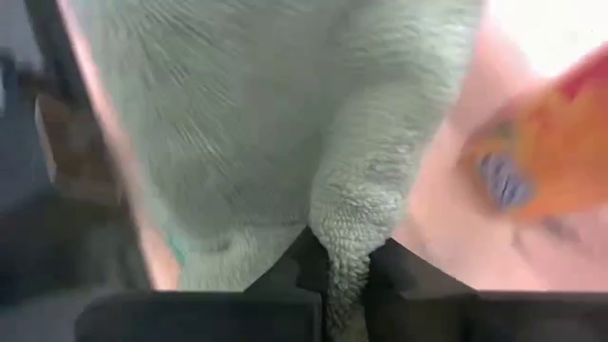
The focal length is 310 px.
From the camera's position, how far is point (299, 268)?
66 mm

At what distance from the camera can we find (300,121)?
174 millimetres

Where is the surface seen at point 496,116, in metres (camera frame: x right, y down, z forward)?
(0.117, -0.034, 0.186)

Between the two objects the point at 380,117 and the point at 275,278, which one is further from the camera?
the point at 380,117

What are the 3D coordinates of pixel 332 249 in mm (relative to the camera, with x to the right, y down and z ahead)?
(7, 19, 77)

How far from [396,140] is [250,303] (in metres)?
0.070

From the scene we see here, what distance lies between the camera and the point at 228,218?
0.164 meters

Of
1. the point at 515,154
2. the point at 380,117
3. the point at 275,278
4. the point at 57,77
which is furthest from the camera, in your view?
the point at 57,77

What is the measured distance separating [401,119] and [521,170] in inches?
3.64

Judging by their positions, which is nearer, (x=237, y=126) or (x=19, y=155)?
(x=19, y=155)

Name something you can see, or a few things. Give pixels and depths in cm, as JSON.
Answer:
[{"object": "cloth", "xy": [248, 113], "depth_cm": 17.7}]

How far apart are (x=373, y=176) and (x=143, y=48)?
0.168 m

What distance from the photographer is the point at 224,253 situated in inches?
6.14

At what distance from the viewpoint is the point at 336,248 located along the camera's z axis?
0.259 ft

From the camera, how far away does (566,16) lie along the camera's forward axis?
204 millimetres

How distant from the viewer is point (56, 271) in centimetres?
15.9

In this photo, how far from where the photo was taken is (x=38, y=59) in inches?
7.34

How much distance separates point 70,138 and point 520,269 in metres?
0.234
